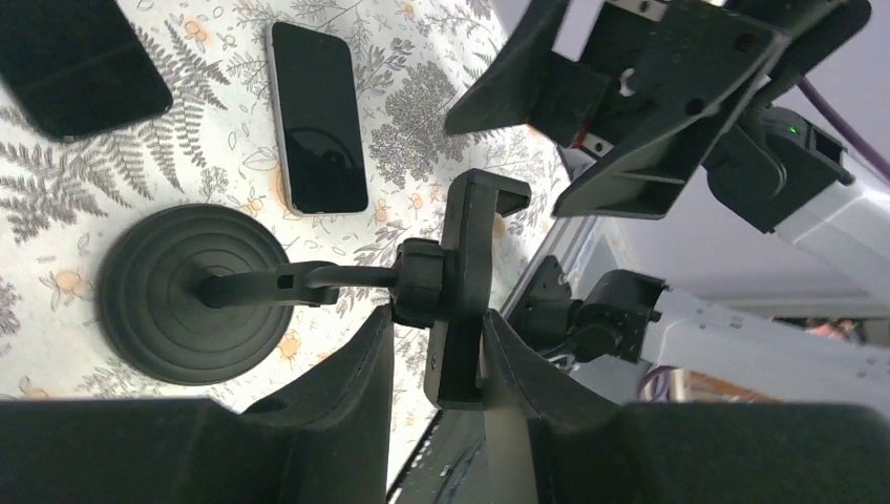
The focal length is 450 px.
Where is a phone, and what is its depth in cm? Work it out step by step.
Location: (310, 57)
Edge pixels: (305, 28), (328, 213)
Size in pixels = sqrt((328 - 305)^2 + (213 - 28)^2) = 186 px
True size ≈ 14.5 cm
Distance from the camera = focal length * true size / size in pixels = 450 * 14.5 / 186 = 35.1 cm
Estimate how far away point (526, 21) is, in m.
0.269
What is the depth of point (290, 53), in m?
0.337
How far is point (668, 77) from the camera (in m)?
0.236
